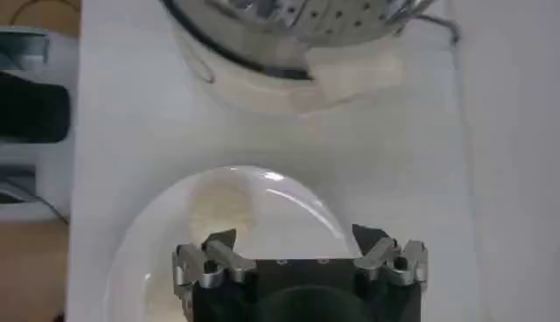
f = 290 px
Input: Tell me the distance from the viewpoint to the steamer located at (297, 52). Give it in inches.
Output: Looks like 9.6 in.
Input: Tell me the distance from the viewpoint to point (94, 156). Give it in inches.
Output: Looks like 14.9 in.
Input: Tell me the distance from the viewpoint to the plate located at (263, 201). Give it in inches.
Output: Looks like 16.0 in.
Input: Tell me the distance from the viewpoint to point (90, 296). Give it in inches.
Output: Looks like 13.9 in.
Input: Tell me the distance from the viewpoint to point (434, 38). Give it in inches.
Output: Looks like 20.5 in.
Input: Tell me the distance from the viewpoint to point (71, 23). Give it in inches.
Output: Looks like 40.8 in.
